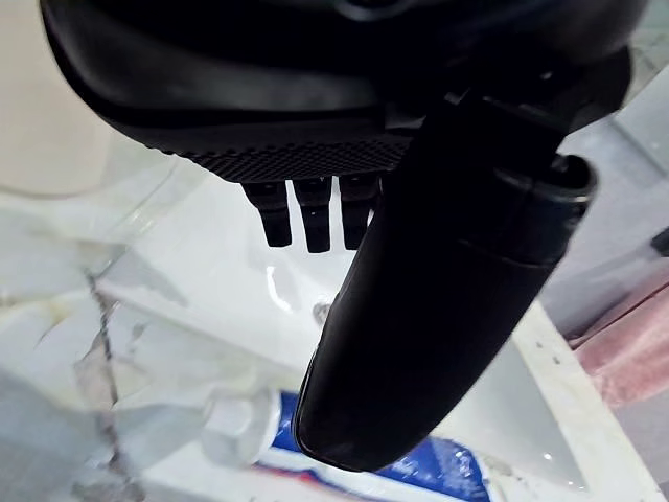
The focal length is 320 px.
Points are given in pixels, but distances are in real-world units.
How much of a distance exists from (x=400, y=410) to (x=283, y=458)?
161mm

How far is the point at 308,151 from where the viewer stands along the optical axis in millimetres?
65

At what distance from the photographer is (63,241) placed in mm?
206

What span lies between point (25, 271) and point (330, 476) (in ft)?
0.713

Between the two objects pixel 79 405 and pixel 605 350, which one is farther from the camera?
pixel 605 350

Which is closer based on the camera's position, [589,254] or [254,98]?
[254,98]

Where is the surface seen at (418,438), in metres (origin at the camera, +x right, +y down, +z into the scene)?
(0.015, 0.038, 0.068)

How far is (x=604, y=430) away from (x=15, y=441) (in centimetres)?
66.1

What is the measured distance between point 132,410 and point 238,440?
0.192 ft

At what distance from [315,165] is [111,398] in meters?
0.172

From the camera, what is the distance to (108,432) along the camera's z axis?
15.2 centimetres

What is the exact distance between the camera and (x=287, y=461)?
0.622 ft

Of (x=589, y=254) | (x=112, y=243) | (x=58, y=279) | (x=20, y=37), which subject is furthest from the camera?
(x=589, y=254)

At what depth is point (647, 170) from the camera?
53.9 cm

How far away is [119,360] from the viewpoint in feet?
0.581

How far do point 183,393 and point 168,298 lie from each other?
0.072 meters

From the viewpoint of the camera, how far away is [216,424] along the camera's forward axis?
18.2cm

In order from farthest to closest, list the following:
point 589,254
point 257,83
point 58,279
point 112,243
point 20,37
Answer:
1. point 589,254
2. point 112,243
3. point 58,279
4. point 20,37
5. point 257,83

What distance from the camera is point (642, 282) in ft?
2.134

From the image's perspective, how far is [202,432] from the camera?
17.5 cm

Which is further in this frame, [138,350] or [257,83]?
[138,350]

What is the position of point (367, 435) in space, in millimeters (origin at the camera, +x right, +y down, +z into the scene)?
(4, 38, 69)

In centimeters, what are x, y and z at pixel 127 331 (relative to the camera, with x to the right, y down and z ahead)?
(-13.3, 4.0, 19.1)
